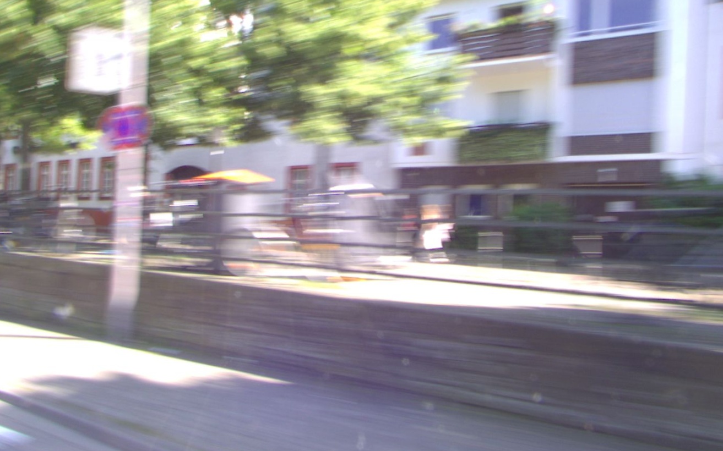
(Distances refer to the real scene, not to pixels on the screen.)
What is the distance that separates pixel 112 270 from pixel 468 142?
43.7 ft

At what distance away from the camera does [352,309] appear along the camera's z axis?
16.8 feet

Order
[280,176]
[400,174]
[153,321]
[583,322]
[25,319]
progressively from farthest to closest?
[280,176] > [400,174] > [25,319] > [153,321] > [583,322]

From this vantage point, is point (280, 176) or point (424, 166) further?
point (280, 176)

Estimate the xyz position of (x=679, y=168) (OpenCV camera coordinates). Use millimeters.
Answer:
(9182, -1582, 16131)

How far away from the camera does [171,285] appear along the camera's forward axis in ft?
21.5

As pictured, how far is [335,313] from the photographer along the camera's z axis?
5.22 m

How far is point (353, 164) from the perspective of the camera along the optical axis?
21631mm

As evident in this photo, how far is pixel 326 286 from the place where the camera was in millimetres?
6125

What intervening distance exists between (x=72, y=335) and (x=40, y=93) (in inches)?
203

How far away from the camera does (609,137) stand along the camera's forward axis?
16989 mm

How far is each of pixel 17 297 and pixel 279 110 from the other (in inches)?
266

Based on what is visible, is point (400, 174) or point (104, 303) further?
point (400, 174)

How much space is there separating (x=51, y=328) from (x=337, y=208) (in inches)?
171

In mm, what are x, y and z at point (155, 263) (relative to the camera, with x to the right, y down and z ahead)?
(-3030, 529, 7778)

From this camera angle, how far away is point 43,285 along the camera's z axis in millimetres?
8244

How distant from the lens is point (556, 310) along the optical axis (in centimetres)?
525

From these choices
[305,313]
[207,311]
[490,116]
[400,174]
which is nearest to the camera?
[305,313]

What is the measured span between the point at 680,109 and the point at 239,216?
14609 mm

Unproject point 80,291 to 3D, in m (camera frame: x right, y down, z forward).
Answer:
(-4.08, 0.93, 7.65)

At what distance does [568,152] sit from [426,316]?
14.4 metres

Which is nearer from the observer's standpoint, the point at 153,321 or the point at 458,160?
the point at 153,321

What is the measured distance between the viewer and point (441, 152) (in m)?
19.6
